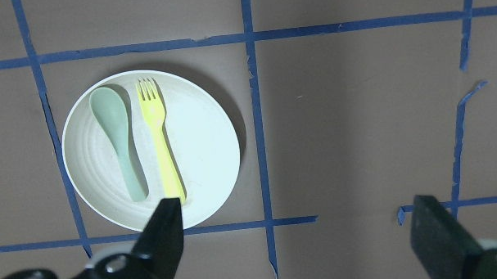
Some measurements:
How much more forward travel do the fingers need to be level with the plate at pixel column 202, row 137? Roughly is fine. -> 29 centimetres along the approach axis.
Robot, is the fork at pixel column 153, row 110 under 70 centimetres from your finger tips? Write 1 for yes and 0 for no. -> 1
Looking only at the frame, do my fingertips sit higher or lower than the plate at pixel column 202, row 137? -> The fingertips are lower in the frame.
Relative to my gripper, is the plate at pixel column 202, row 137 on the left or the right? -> Left for the plate at pixel column 202, row 137.
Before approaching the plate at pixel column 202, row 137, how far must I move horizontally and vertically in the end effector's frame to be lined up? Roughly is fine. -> Move 10 centimetres left and 5 centimetres down.
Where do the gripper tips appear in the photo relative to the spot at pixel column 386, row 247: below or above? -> In the photo, the gripper tips are above the spot at pixel column 386, row 247.
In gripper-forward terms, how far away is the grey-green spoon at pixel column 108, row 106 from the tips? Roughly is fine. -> Still 28 centimetres.
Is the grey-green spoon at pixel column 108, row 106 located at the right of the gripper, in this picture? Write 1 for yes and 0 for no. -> 0
